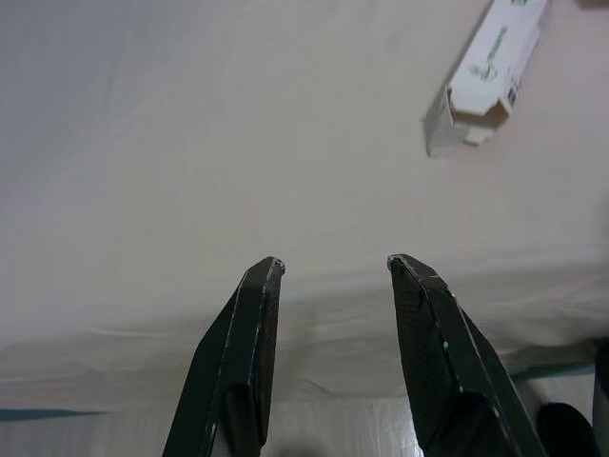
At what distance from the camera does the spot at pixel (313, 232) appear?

0.27 m.

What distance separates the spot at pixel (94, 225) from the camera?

0.33 m.

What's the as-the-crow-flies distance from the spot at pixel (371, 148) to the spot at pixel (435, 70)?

0.09 m.

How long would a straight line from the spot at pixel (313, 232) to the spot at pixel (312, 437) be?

0.49 m.

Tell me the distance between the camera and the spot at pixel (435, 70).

0.31 m.

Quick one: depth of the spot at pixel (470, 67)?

0.26 m.

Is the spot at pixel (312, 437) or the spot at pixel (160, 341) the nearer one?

The spot at pixel (160, 341).

